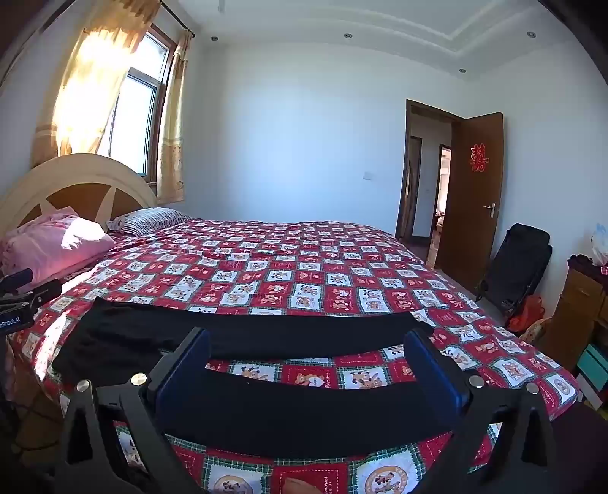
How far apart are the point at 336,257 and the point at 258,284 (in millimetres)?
407

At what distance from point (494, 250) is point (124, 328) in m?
2.833

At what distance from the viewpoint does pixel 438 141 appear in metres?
3.576

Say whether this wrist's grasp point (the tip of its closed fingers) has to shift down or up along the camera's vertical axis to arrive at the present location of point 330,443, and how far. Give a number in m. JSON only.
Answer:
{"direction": "down", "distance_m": 0.204}

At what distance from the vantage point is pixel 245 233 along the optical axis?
4.210ft

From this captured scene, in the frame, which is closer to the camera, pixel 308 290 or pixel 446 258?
pixel 308 290

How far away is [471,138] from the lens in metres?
1.973

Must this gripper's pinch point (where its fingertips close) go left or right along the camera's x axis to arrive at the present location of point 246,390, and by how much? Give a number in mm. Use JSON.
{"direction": "left", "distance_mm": 95}

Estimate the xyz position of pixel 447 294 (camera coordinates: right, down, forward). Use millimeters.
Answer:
(495, 116, 705)

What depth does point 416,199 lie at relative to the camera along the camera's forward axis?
12.972 ft

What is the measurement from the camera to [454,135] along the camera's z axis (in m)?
2.307

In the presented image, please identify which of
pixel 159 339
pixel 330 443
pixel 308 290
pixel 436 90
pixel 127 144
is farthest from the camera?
pixel 436 90

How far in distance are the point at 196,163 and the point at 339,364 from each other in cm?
264.1

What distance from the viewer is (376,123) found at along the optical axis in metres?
2.206

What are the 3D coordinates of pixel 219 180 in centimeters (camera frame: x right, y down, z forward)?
(-97.6, -90.6, 237.4)

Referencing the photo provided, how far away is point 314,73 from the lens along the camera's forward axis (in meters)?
1.984

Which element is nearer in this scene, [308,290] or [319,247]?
[308,290]

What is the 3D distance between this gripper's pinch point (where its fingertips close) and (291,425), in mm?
236

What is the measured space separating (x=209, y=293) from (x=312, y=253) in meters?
0.522

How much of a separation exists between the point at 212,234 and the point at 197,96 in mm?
2046

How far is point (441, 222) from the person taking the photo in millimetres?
4118

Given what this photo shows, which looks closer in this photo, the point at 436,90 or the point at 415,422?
the point at 415,422

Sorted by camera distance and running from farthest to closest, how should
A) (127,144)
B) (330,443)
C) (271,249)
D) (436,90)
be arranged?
(436,90), (127,144), (271,249), (330,443)

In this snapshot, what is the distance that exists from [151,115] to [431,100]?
308.9 cm

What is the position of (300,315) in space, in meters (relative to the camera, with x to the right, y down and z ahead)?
(-0.014, 0.126, 0.537)

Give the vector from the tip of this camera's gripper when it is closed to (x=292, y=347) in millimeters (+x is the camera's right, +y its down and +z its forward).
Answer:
(-29, 129, 301)

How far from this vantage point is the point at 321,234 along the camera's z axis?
1.400 meters
